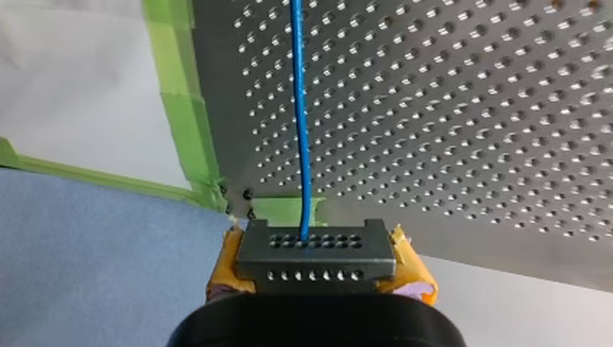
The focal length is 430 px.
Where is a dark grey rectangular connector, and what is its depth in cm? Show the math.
Pixel: (337, 263)
Edge pixels: (237, 256), (393, 256)
Size in pixels = 393 - 237 = 156 px
Real size ≈ 4.1 cm
Distance = focal length × real size / size in pixels = 430 × 4.1 / 156 = 11.3 cm
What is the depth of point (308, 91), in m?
0.35
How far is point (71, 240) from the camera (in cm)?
60.8
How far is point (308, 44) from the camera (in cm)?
32.6
